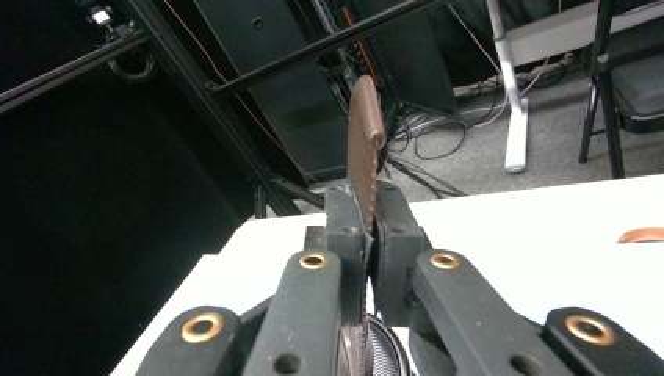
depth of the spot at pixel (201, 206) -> It's about 1.43 m away.
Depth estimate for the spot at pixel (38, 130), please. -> It's roughly 0.98 m from the lens.
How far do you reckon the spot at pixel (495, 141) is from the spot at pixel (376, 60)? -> That's roughly 0.79 m.
